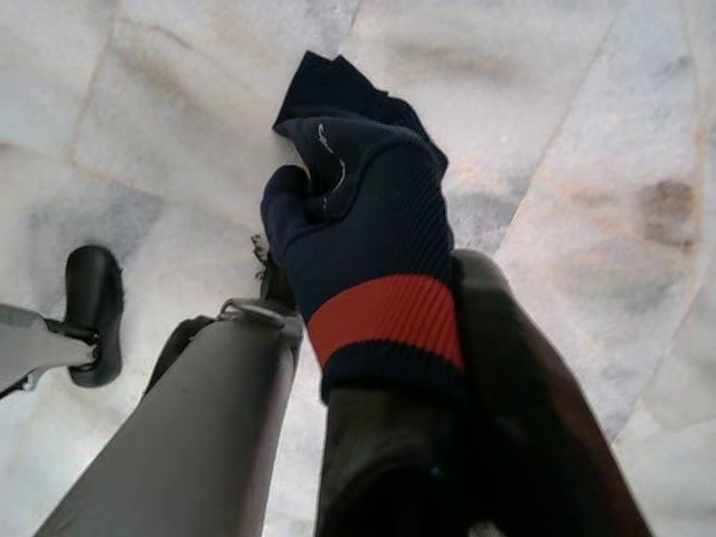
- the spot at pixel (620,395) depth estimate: 0.727 m
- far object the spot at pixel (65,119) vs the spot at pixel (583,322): The spot at pixel (583,322)
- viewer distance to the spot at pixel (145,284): 0.628 m
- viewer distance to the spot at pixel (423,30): 0.605 m
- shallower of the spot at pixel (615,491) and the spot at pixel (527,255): The spot at pixel (615,491)
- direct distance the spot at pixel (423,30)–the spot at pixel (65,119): 0.486 m
